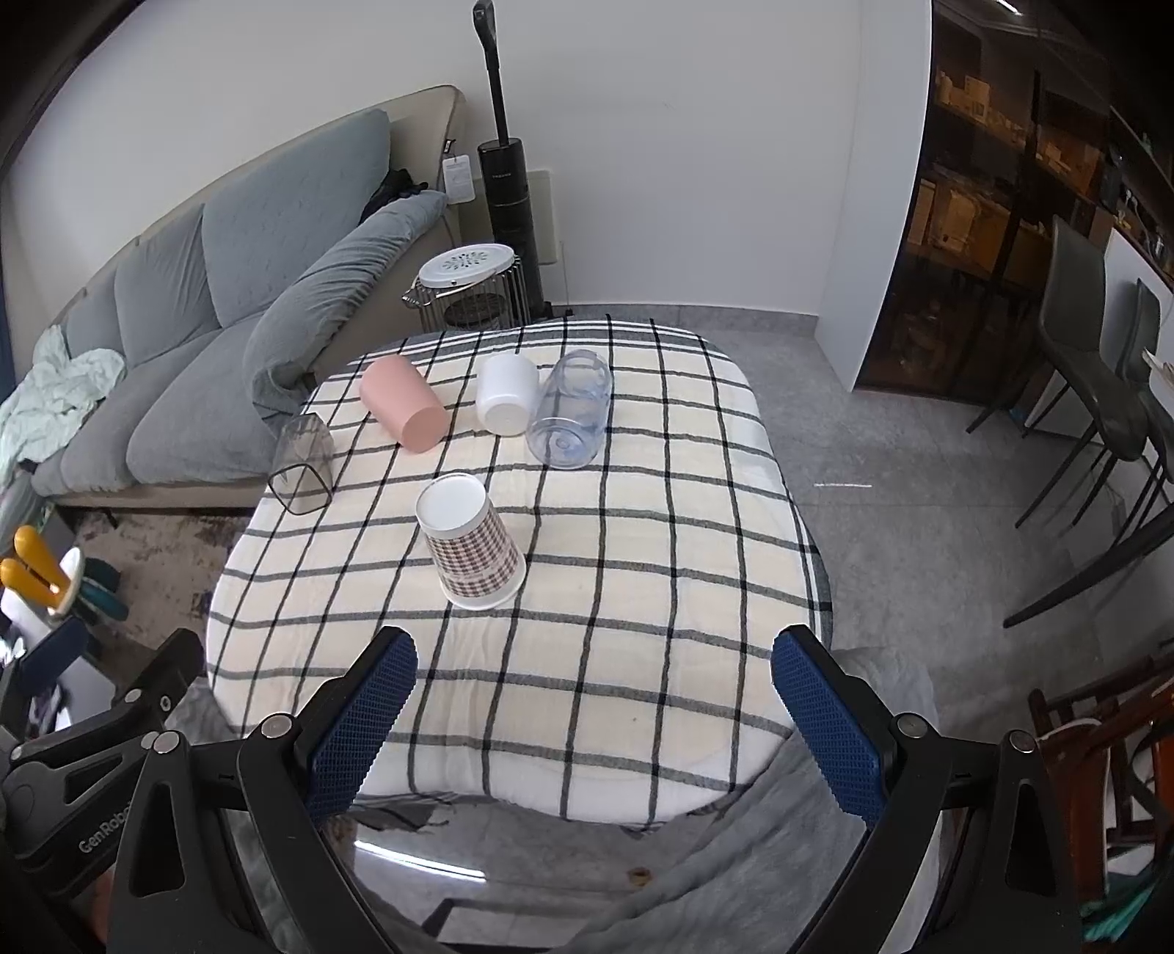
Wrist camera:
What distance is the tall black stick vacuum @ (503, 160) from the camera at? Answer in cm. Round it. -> 83 centimeters.
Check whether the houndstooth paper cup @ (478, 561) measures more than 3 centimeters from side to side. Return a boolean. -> True
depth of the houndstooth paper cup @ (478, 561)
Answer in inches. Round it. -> 12 inches.
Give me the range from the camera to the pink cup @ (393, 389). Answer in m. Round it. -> 0.43 meters.
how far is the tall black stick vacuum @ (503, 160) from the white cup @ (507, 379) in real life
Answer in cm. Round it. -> 82 centimeters.
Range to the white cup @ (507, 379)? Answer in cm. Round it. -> 43 centimeters.
